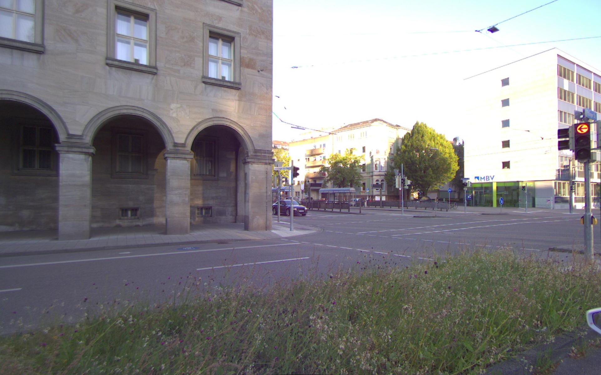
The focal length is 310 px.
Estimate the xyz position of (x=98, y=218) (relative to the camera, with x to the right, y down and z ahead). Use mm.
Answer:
(-9663, 1322, 14586)

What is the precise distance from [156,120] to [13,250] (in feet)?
20.6

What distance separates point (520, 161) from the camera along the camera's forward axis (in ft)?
160

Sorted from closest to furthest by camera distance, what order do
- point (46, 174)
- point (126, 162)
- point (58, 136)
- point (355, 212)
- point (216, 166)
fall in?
point (58, 136) → point (46, 174) → point (126, 162) → point (216, 166) → point (355, 212)

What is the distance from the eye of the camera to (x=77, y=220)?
1140 centimetres

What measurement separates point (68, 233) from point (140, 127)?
6.22 meters

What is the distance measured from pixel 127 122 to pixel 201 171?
4.22 m

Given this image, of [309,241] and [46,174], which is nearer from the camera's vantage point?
[309,241]

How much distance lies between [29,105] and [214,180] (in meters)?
8.28

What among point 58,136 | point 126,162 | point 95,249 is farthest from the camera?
point 126,162

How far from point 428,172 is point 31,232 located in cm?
5309

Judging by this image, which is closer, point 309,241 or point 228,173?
point 309,241

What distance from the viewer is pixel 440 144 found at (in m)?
56.0

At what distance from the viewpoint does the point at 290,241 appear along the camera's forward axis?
1169 cm

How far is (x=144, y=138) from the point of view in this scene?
15.6 m

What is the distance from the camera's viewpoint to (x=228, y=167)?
17.8 m

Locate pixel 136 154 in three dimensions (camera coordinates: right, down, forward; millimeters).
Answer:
(-8458, -1733, 15688)

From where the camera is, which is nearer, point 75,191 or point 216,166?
point 75,191

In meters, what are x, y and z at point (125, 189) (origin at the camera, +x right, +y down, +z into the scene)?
(-8.71, 0.01, 15.16)

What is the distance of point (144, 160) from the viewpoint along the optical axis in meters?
15.6

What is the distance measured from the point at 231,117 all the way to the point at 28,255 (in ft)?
28.7

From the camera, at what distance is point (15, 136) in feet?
43.1

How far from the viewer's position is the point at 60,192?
11.1 metres
